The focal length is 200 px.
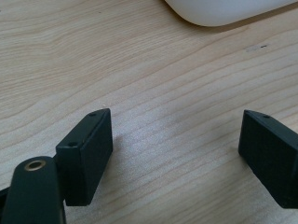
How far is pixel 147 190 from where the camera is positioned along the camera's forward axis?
98 millimetres

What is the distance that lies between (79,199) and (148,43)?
0.369 feet

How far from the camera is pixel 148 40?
14.6cm

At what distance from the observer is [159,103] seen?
4.77 inches

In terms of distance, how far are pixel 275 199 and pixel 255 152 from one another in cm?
1.8

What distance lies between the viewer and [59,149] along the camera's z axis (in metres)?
0.07

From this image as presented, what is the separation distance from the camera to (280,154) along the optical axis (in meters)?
0.07

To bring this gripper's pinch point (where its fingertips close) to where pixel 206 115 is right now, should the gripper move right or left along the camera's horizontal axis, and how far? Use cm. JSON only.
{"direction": "right", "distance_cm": 1.9}

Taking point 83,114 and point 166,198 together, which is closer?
point 166,198

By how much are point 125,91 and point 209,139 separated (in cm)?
5.7

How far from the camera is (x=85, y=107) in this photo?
0.12 metres

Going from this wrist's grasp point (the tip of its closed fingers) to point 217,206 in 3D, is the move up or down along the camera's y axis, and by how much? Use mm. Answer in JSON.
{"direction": "down", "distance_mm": 37}

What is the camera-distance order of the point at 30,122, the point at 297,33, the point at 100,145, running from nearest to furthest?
the point at 100,145
the point at 30,122
the point at 297,33

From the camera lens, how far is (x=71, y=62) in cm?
13.8

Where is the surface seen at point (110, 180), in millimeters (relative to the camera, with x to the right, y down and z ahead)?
(-19, 34, 101)

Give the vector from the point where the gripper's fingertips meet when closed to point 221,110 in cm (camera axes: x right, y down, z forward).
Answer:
(2.9, -0.8, 0.5)

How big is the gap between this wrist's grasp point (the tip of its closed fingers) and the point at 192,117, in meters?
0.01

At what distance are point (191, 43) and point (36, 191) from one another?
129mm

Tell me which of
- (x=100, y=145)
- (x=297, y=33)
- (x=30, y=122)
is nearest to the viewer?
(x=100, y=145)

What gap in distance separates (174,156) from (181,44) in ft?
0.27

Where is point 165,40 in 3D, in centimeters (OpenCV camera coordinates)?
(1.2, -5.2, 14.6)

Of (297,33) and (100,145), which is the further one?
(297,33)

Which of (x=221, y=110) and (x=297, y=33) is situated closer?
(x=221, y=110)

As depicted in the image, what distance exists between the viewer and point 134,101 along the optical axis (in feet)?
0.40

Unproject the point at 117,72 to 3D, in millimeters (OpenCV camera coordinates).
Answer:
(-20, -26, 133)

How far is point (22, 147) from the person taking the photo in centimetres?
11.0

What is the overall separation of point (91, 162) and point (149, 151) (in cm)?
4.1
